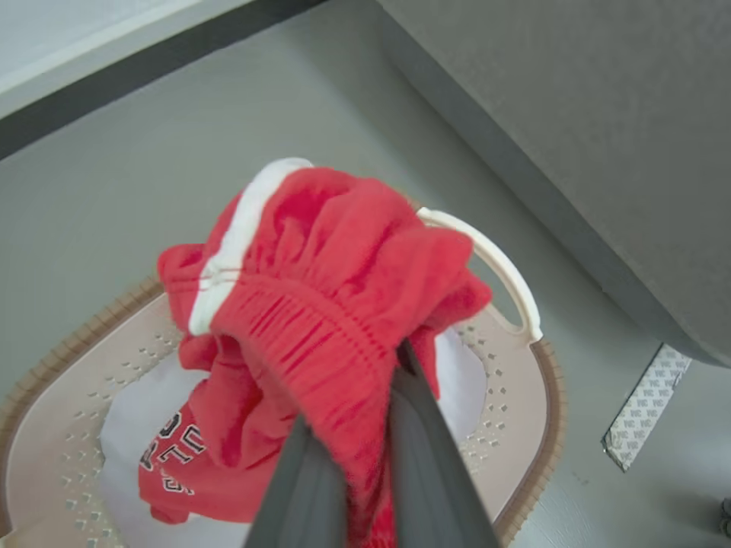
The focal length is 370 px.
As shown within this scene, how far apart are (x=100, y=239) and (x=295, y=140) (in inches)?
8.78

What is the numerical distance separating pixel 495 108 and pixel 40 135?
0.445 metres

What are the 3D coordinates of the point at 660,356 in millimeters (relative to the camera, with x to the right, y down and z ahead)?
(354, 99, 435)

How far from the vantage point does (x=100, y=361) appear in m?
0.202

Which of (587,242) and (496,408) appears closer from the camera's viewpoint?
(496,408)

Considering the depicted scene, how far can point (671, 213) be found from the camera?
0.272 metres

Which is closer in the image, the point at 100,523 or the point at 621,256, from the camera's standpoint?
the point at 100,523

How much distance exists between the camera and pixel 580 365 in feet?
1.342

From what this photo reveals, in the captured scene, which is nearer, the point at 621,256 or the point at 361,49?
the point at 621,256

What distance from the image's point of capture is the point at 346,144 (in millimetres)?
433

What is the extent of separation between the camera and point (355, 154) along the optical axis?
1.412 ft

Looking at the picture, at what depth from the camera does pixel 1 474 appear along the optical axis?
0.530 feet

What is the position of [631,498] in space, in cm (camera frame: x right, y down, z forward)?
(28.3, 23.9, 37.4)

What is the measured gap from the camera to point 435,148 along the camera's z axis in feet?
1.492

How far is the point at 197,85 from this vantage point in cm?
41.7

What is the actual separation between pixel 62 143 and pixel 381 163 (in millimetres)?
335

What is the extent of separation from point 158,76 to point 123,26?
2.57 inches
